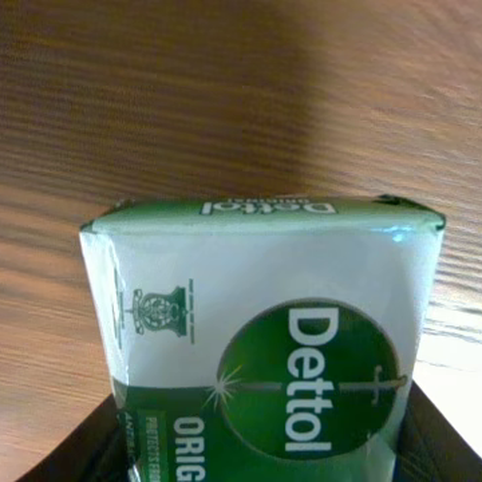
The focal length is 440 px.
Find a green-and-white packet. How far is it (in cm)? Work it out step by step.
Pixel: (261, 293)
Endpoints: (103, 339), (418, 339)
Apparent size = 418 - 103 = 315 px
True size ≈ 4.7 cm
Distance = focal length * true size / apparent size = 440 * 4.7 / 315 = 6.6 cm
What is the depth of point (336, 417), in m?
0.067
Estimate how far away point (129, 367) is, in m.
0.065
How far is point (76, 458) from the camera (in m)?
0.062
